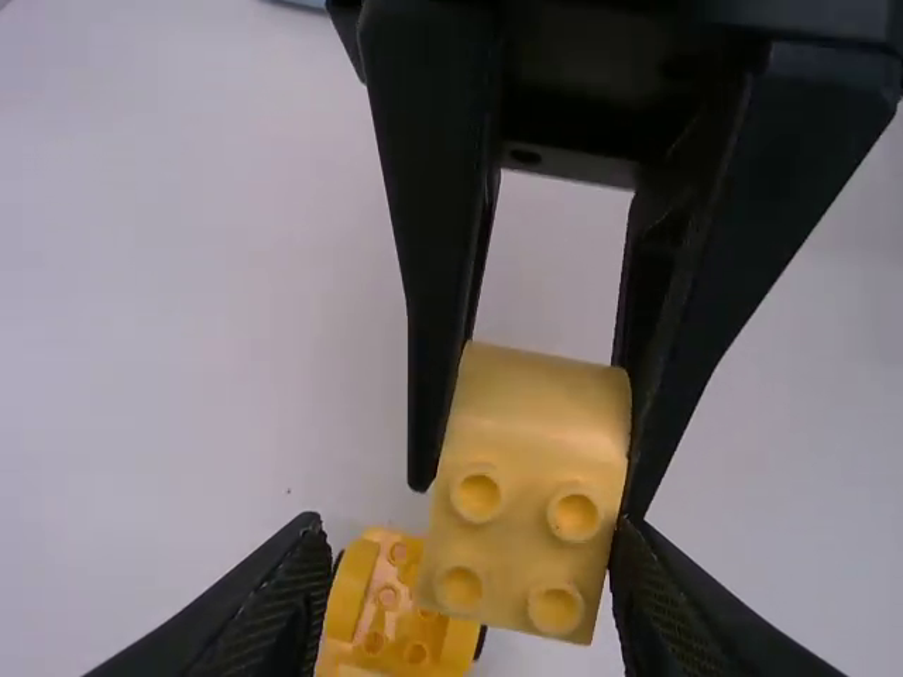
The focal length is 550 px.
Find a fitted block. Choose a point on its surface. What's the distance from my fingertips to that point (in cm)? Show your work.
Where the fingertips would meet: pixel (466, 543), depth ≈ 9.5 cm
Fitted block: pixel (528, 487), depth ≈ 9.2 cm
Ahead = object depth - fingertip depth = 9.2 - 9.5 = -0.3 cm
Right of the fingertips ≈ 1.0 cm
Down from the fingertips ≈ -1.0 cm
Straight-line distance = sqrt(ahead^2 + right^2 + down^2) = sqrt((-0.3)^2 + 1.0^2 + (-1.0)^2) = 1.4 cm
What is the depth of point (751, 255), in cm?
7.9
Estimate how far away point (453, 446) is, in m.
0.093
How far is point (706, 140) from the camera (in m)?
0.088
